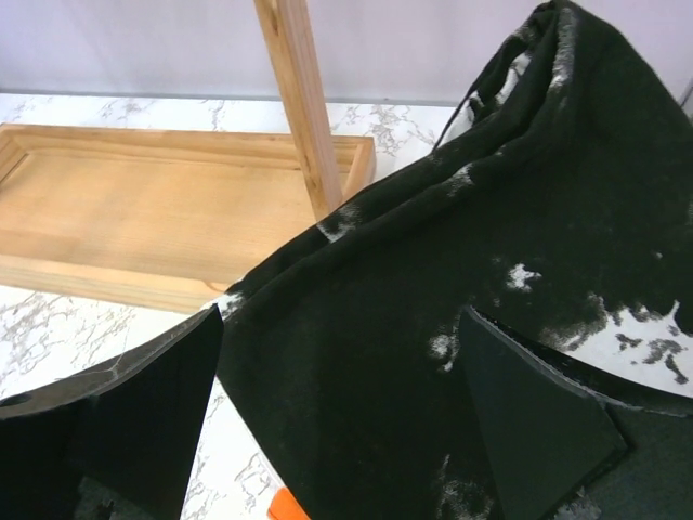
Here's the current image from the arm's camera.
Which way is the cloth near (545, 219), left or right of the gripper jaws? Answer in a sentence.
In the photo, the cloth near (545, 219) is found to the right of the gripper.
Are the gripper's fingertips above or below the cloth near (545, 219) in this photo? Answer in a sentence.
In the photo, the gripper's fingertips are below the cloth near (545, 219).
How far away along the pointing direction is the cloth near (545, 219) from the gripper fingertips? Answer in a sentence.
Ignoring sideways offset, the cloth near (545, 219) is ahead of the fingertips along the tool axis by 2.7in.
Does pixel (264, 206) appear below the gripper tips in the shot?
No.
